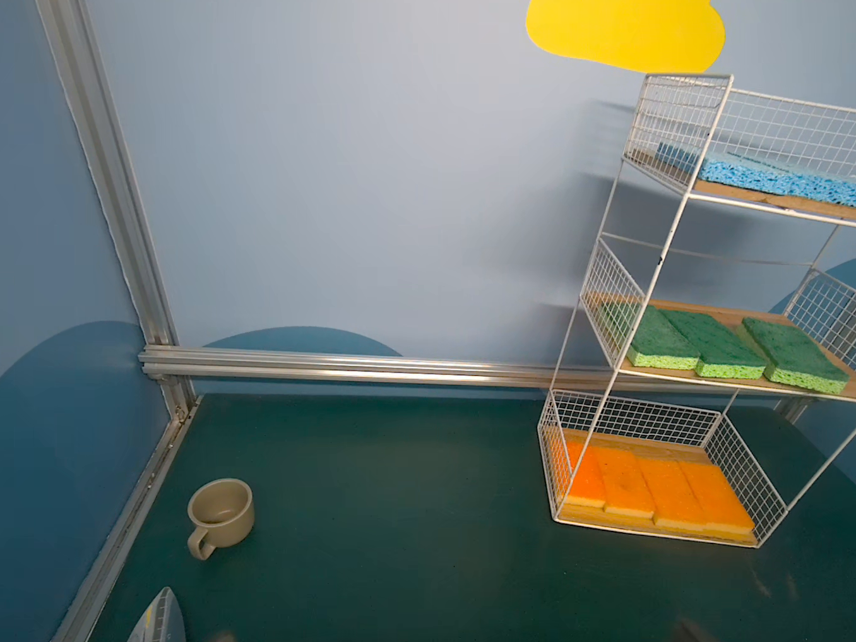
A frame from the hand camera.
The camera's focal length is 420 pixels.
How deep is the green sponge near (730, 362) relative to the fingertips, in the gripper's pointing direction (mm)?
Approximately 332 mm.

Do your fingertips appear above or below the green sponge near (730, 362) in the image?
The fingertips appear below the green sponge near (730, 362) in the image.

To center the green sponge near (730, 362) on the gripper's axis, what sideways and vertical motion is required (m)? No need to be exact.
It's 0.29 m right and 0.09 m down in the gripper's frame.

